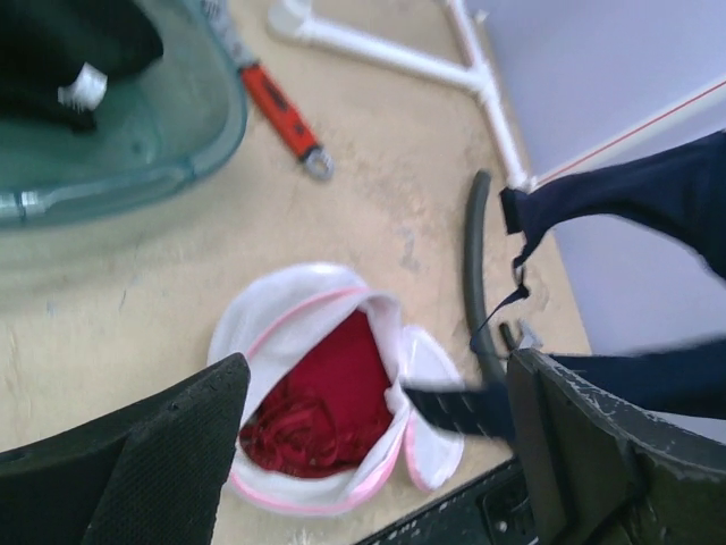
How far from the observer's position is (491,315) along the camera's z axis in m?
0.615

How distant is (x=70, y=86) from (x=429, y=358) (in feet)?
1.257

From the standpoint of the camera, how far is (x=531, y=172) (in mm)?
809

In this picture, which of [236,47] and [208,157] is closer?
[208,157]

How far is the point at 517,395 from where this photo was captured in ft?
0.461

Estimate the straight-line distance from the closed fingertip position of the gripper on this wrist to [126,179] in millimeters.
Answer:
239

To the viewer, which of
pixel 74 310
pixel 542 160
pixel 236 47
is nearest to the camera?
pixel 74 310

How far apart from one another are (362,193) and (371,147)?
7.0 centimetres

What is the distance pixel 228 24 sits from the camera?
1.634 feet

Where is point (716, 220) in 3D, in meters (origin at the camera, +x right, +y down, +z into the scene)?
(0.194, -0.028, 0.248)

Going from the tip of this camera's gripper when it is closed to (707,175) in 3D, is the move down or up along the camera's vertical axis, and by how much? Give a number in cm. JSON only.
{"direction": "up", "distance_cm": 8.0}

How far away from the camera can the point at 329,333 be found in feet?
1.333

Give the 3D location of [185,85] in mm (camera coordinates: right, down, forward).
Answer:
(-152, -161, 438)

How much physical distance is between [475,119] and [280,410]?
56.7 cm

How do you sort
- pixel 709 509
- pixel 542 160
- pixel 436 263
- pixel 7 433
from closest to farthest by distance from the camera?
1. pixel 709 509
2. pixel 7 433
3. pixel 436 263
4. pixel 542 160

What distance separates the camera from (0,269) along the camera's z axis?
13.09 inches

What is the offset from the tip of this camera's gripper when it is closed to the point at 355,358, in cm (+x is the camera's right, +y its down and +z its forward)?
(-1.2, 4.5, 26.0)

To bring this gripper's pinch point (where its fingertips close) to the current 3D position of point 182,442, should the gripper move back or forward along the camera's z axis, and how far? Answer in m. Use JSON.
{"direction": "back", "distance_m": 0.040}

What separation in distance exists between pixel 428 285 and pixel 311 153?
0.645ft

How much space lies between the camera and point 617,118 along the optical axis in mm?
734

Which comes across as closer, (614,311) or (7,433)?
(7,433)

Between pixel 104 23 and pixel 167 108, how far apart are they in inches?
4.74

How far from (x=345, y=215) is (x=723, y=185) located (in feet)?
1.155

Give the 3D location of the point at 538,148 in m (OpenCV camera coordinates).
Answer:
(0.313, -0.221, 0.843)

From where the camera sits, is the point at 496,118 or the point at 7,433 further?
the point at 496,118

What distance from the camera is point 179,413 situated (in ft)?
0.351

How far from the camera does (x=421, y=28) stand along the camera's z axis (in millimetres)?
736
